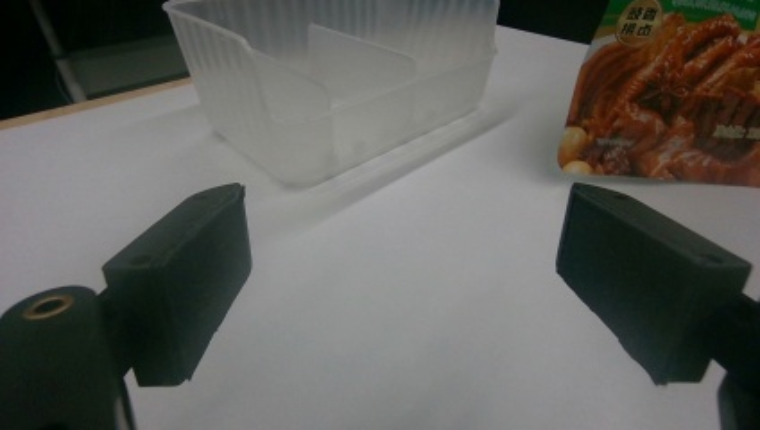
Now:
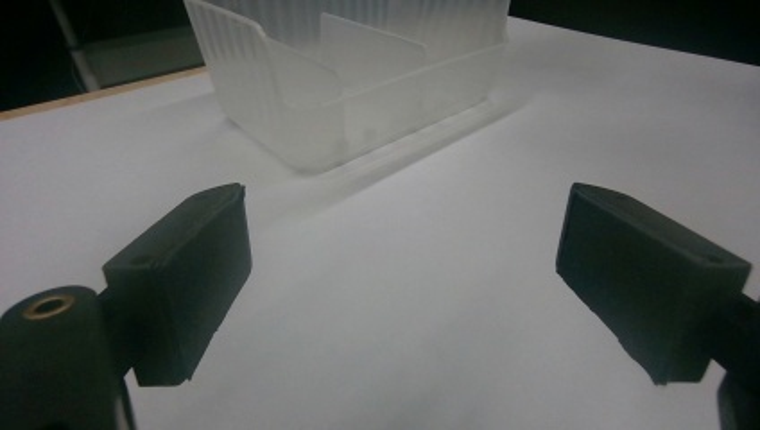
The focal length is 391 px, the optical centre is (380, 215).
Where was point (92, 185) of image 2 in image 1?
[73, 203]
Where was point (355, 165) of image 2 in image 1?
[345, 179]
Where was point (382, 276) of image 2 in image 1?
[374, 295]
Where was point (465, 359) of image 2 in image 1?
[459, 381]
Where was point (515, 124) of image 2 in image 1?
[505, 134]
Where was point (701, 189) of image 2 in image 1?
[691, 198]
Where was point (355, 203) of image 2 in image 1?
[346, 218]
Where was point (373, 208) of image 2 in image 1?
[364, 223]
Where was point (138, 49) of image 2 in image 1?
[125, 58]
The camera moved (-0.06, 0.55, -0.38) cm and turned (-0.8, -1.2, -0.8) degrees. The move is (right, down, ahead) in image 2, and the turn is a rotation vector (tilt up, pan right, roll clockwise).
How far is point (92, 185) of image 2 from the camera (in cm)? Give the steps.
In image 1: (73, 203)
Lens distortion: small
Corrected for the turn = (73, 203) rotated by (0.8, 1.2, 0.8) degrees = (86, 194)
Shift in y = 194 − 185 = 9 px, too small to triangulate
Depth ≈ 24.7 cm
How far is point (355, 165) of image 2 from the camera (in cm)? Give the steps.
In image 1: (345, 179)
Lens distortion: small
Corrected for the turn = (345, 179) rotated by (0.8, 1.2, 0.8) degrees = (354, 173)
Shift in y = 173 − 165 = 8 px, too small to triangulate
Depth ≈ 27.2 cm
